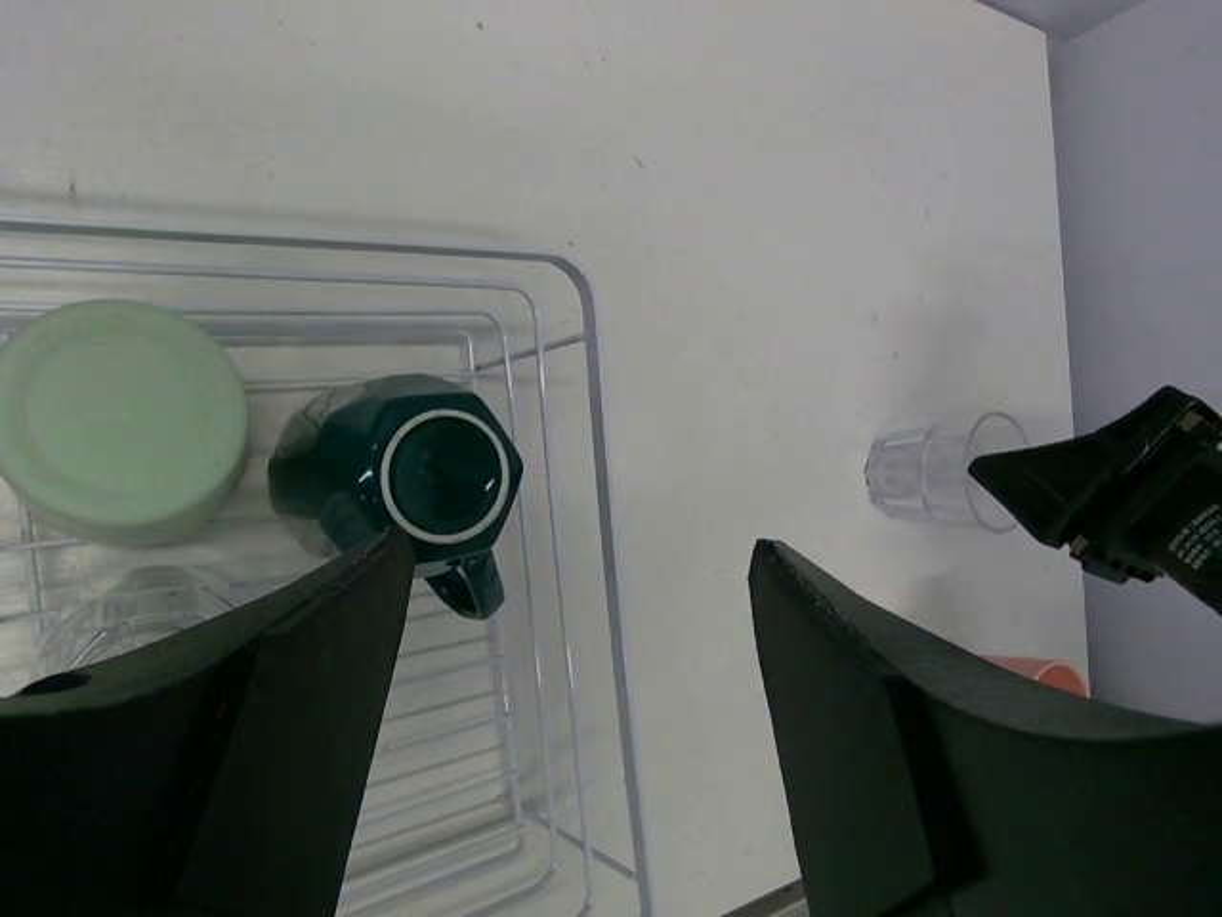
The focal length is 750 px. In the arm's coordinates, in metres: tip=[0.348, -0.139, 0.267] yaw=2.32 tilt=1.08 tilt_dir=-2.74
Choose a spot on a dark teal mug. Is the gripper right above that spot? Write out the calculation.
Dark teal mug: at (409, 453)
Going straight down, the gripper lands at: (319, 538)
Error right in the picture: about 0.002 m
Error up in the picture: about 0.030 m
Picture right, in the arm's axes = (cos(yaw), sin(yaw)) = (cos(2.32), sin(2.32)) = (-0.681, 0.732)
Picture up, in the arm's axes = (-sin(yaw), cos(yaw)) = (-0.732, -0.681)
Move = error right * picture right + error up * picture up = 0.002 * (-0.681, 0.732) + 0.030 * (-0.732, -0.681) = (-0.023, -0.019) m
Target = tip + move = (0.348, -0.139) + (-0.023, -0.019) = (0.325, -0.158) m
Length of the move = sqrt((-0.023)^2 + (-0.019)^2) = 0.030 m
Lined up (within 0.02 m)? 0.030 >= 0.02, so no
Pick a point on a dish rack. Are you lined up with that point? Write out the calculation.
Dish rack: at (499, 810)
Going straight down, the gripper lands at: (319, 538)
Error right in the picture: about 0.102 m
Error up in the picture: about -0.148 m
Picture right, in the arm's axes = (cos(yaw), sin(yaw)) = (cos(2.32), sin(2.32)) = (-0.681, 0.732)
Picture up, in the arm's axes = (-sin(yaw), cos(yaw)) = (-0.732, -0.681)
Move = error right * picture right + error up * picture up = 0.102 * (-0.681, 0.732) + (-0.148) * (-0.732, -0.681) = (0.039, 0.175) m
Target = tip + move = (0.348, -0.139) + (0.039, 0.175) = (0.387, 0.036) m
Length of the move = sqrt(0.039^2 + 0.175^2) = 0.179 m
Lined up (within 0.02 m)? 0.179 >= 0.02, so no
